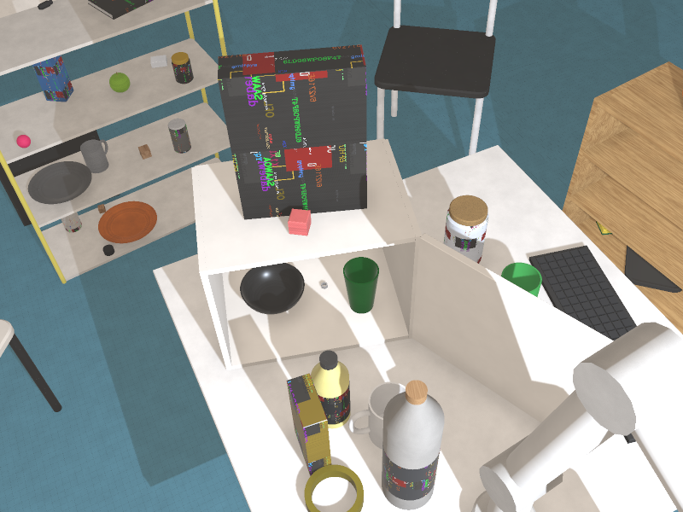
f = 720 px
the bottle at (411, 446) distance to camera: 102.1 centimetres
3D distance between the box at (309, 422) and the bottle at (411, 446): 17.2 centimetres
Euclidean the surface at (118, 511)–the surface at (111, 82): 140.2 centimetres
